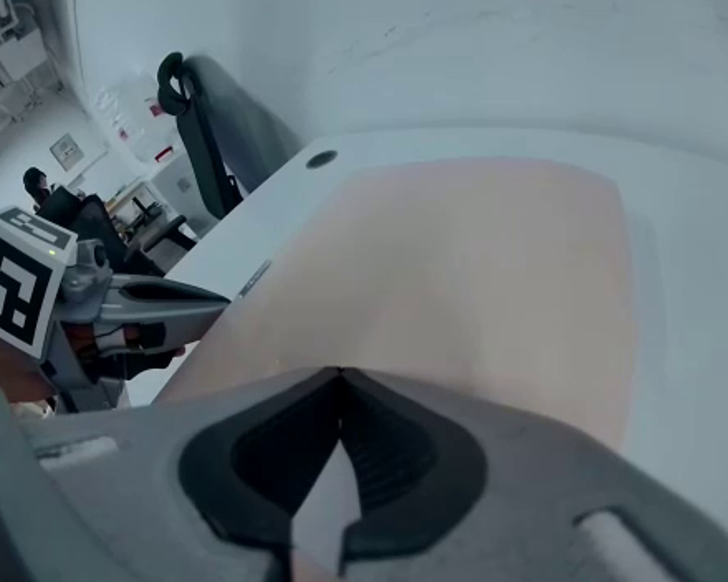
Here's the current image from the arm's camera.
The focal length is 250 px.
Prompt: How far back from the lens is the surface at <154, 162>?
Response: Measured from the camera, the surface at <154, 162> is 85.2cm away.

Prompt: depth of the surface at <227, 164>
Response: The surface at <227, 164> has a depth from the camera of 94.2cm.

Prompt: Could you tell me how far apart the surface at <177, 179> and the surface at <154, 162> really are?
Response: A string stretched from the surface at <177, 179> to the surface at <154, 162> would measure 15.2cm.

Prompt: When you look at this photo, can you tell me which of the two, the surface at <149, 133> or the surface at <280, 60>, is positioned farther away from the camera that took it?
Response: In terms of distance to the camera, between the surface at <149, 133> and the surface at <280, 60> the larger belongs to the surface at <149, 133>.

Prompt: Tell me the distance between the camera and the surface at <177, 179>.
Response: In camera coordinates, the surface at <177, 179> has a depth of 92.8cm.

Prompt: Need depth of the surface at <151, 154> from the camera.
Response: The surface at <151, 154> sits 82.0cm from the camera.

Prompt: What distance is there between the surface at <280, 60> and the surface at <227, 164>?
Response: The real-world distance between the surface at <280, 60> and the surface at <227, 164> is approximately 71.1cm.

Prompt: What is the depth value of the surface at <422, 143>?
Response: Measured from the camera, the surface at <422, 143> is 36.0cm away.

